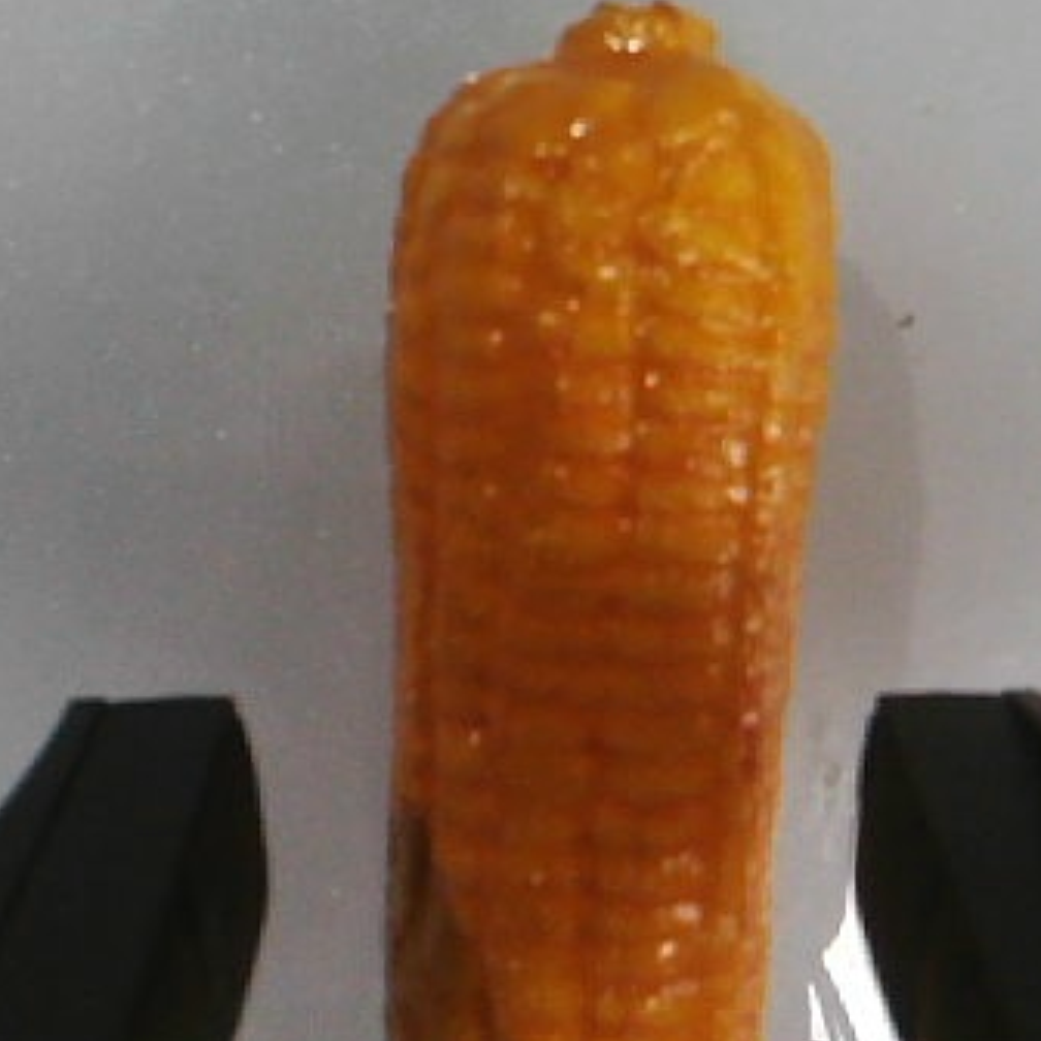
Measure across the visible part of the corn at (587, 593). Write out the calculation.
True span: about 3.7 cm
Edges: (398, 593), (794, 593)
Apparent span = 794 - 398 = 396 px
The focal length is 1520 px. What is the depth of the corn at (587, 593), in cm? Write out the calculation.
Depth = focal length * true span / apparent span = 1520 * 3.7 / 396 = 14.2 cm
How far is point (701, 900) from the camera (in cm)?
13.8
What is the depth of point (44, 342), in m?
0.188
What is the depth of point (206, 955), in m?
0.097
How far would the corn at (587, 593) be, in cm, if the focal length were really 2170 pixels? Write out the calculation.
Depth = focal length * true span / apparent span = 2170 * 3.7 / 396 = 20.3 cm
